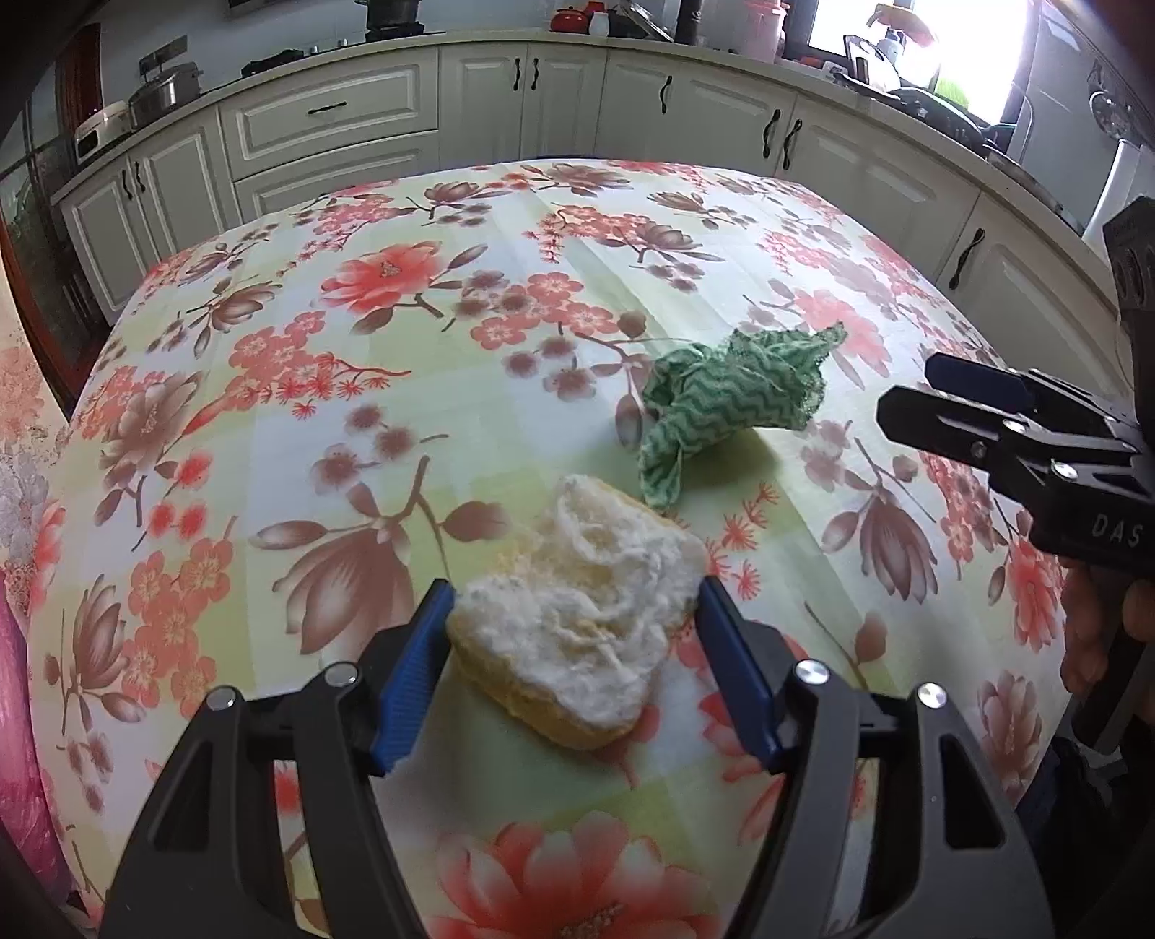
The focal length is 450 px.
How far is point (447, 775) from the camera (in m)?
0.101
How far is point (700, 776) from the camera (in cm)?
10.7
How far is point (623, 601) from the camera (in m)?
0.102
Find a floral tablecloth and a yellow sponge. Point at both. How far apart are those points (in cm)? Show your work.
Floral tablecloth: at (405, 376), depth ≈ 18.0 cm
Yellow sponge: at (577, 636), depth ≈ 9.6 cm
Gap in the image plane ≈ 10.8 cm
Depth gap = 18.0 − 9.6 = 8.4 cm
Distance = √(gap in the image plane² + depth gap²) = √(10.8² + 8.4²) = 13.7 cm
